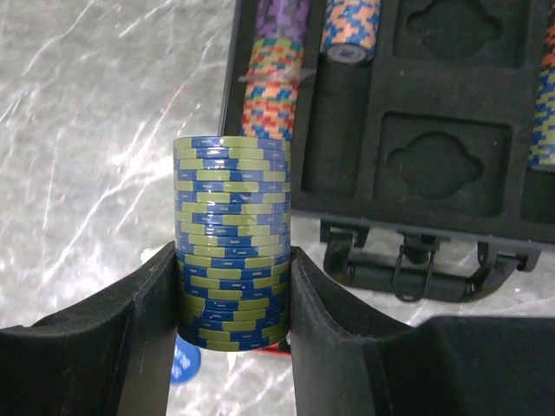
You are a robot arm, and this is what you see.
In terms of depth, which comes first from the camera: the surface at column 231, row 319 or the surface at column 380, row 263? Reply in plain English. Comparing the surface at column 231, row 319 and the surface at column 380, row 263, the smaller distance from the camera belongs to the surface at column 231, row 319.
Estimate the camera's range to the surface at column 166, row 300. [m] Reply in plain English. The surface at column 166, row 300 appears at a camera distance of 0.113 m.
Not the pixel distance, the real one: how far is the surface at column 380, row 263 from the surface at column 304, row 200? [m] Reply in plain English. The segment joining the surface at column 380, row 263 and the surface at column 304, row 200 has a length of 0.090 m.
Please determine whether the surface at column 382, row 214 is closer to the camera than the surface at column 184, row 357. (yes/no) Yes
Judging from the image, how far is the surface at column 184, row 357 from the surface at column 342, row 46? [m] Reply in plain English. The estimated distance from the surface at column 342, row 46 to the surface at column 184, row 357 is 0.293 m.
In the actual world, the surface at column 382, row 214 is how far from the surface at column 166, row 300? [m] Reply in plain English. In the real scene, the surface at column 382, row 214 and the surface at column 166, row 300 are separated by 0.202 m, point to point.
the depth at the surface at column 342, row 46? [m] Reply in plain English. The camera sees the surface at column 342, row 46 at a depth of 0.271 m.
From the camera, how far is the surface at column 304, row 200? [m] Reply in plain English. The distance between the camera and the surface at column 304, row 200 comes out to 0.283 m.
